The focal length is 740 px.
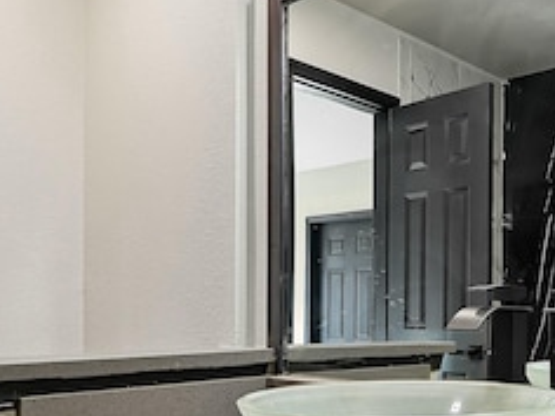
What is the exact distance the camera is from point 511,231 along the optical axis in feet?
4.19

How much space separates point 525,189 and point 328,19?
2.26 feet

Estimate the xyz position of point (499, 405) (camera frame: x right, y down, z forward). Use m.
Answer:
(0.34, 0.30, 1.07)

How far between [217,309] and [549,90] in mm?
1059

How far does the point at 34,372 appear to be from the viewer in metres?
1.35

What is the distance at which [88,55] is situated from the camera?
2.63m

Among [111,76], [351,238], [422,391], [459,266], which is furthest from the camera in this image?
[111,76]

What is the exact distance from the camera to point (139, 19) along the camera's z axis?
7.85ft

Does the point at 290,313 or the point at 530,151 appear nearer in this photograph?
the point at 530,151

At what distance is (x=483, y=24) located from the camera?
1.38 meters

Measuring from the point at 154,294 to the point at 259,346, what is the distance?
507 mm

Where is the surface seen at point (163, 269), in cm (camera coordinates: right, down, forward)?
(-30, 18, 218)

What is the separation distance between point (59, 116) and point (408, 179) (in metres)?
1.42

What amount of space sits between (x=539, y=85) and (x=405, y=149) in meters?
0.34

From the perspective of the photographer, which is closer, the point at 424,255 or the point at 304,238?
the point at 424,255

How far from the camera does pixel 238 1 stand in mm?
2003

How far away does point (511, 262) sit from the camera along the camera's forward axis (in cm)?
127

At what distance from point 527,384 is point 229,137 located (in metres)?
1.05

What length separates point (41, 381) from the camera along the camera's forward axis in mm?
1361

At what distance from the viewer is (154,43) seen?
7.60 feet

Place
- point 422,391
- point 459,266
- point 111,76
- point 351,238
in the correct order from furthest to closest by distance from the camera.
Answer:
point 111,76 > point 351,238 > point 459,266 > point 422,391

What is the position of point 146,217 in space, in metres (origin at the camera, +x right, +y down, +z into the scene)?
(-0.35, 0.04, 2.28)

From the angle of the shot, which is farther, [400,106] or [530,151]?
[400,106]
